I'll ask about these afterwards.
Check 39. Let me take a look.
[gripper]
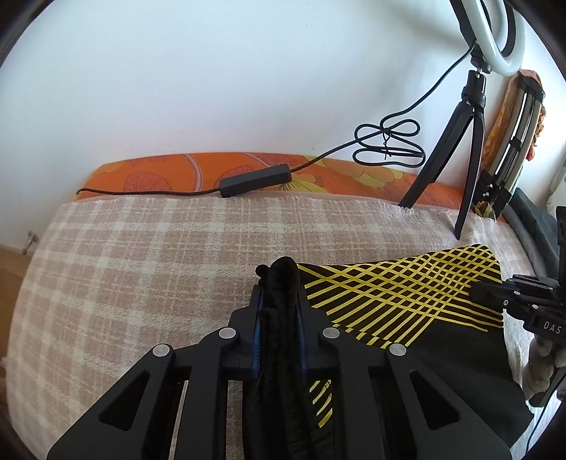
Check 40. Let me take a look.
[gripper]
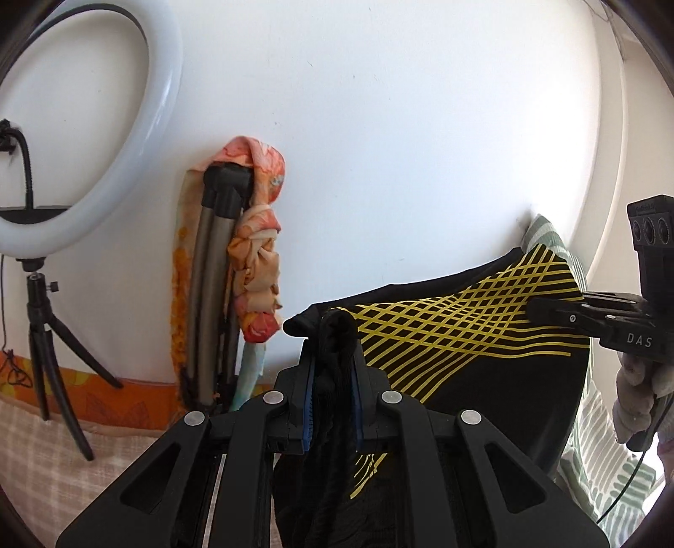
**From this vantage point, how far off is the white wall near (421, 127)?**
263 mm

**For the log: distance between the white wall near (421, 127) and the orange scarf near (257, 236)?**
239 mm

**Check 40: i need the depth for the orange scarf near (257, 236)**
188 mm

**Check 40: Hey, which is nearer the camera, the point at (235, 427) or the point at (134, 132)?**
The point at (235, 427)

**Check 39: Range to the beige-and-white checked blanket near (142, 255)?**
147 mm

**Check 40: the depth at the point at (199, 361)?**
216 mm

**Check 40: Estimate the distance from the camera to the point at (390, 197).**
297 mm

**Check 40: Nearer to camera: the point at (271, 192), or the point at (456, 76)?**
The point at (271, 192)

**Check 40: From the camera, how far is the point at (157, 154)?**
176 mm

